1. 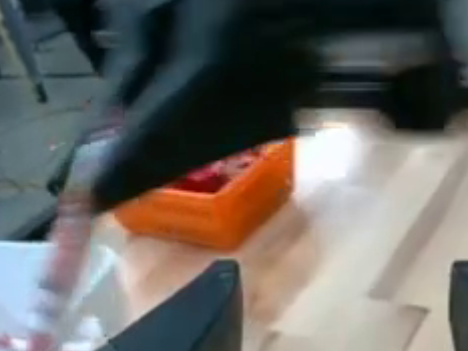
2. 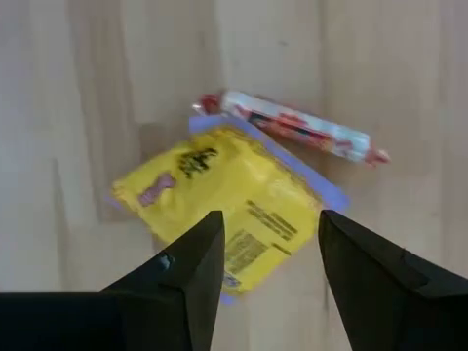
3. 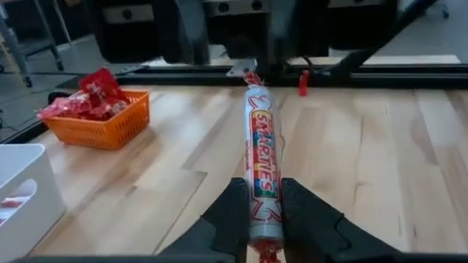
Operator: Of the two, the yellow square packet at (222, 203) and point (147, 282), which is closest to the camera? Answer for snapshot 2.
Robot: Point (147, 282)
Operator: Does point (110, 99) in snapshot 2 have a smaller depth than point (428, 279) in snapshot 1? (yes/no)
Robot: Yes
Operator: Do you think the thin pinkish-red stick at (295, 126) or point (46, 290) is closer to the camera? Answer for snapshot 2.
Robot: The thin pinkish-red stick at (295, 126)
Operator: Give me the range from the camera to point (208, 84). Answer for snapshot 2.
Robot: 14.1 centimeters
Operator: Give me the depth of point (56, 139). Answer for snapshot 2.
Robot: 15.8 centimeters
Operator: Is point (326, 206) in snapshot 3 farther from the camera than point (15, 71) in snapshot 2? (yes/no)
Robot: No
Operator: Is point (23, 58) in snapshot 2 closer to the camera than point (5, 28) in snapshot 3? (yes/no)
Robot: Yes
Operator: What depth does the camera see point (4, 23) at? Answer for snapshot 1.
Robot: 442.7 centimeters
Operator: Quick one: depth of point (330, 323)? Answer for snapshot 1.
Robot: 39.5 centimeters
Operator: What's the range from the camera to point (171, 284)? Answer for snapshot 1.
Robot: 48.4 centimeters
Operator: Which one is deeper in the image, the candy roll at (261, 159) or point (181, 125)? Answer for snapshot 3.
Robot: Point (181, 125)
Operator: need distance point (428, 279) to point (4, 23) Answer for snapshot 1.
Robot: 447.1 centimeters
